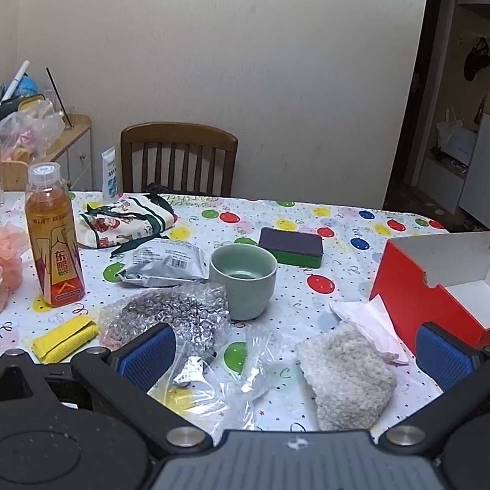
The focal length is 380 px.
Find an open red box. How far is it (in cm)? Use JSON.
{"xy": [475, 294], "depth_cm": 59.5}
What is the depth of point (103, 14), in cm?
100.6
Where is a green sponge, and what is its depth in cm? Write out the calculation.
Pixel: (291, 246)
Endpoints: (258, 243), (323, 253)
Size in pixels = sqrt((323 - 258)^2 + (253 - 243)^2) = 66 px
True size ≈ 10.5 cm
Distance from the camera = focal length * true size / size in pixels = 380 * 10.5 / 66 = 60.5 cm
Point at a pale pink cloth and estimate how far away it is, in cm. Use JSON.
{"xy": [370, 319], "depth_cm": 49.9}
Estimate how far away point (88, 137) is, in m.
1.157
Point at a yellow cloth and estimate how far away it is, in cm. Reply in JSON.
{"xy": [65, 339], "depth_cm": 34.8}
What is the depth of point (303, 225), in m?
0.734
